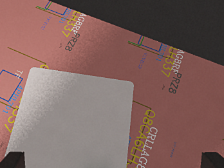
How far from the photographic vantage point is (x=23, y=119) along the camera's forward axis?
1.434ft

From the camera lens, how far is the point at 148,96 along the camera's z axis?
1.580ft

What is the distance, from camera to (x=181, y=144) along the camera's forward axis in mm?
451

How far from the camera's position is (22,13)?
1.745ft

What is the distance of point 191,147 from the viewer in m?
0.451

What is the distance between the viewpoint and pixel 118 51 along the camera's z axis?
515 millimetres

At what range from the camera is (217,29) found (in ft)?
4.717

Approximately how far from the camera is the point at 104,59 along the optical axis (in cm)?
50.4

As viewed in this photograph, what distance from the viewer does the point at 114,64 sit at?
50.3 cm

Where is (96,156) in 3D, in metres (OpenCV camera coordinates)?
(-0.029, 0.128, 0.426)
